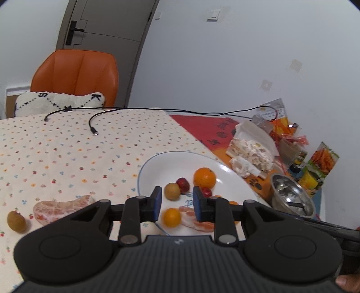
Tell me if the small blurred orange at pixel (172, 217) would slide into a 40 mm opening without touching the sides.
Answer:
Yep
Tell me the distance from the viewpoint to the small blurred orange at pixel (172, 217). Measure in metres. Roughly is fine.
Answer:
0.19 m
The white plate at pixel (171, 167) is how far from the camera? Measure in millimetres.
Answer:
297 mm
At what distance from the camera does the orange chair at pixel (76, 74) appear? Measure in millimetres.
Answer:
667 mm
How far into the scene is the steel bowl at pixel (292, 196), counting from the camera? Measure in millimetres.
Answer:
341 mm
